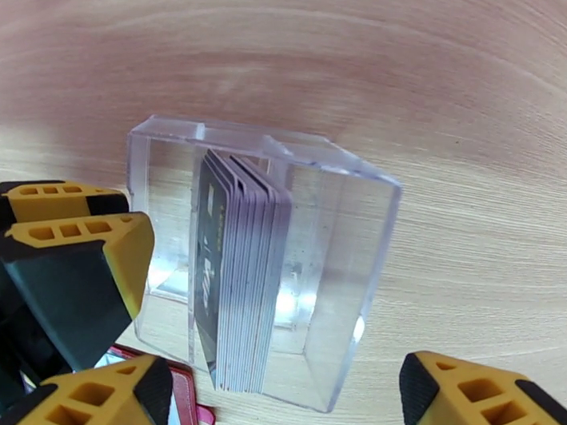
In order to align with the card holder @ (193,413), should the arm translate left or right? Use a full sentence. Relative to my fingers, the card holder @ (193,413) is on my left.
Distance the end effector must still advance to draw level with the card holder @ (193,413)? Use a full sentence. Only counting the approach direction, the card holder @ (193,413) is forward of the fingertip plane by 6.3 centimetres.
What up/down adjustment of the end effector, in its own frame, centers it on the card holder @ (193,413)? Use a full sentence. The up/down move of the end effector in its own frame that lines it up with the card holder @ (193,413) is 15.7 centimetres down.
